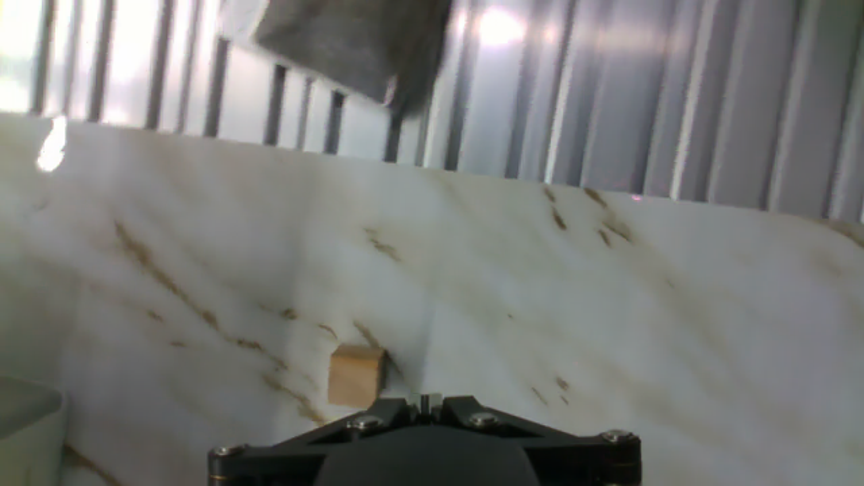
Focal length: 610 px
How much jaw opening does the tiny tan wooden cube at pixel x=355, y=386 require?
0.033 m

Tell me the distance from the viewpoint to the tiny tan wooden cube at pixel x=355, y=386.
0.375 m

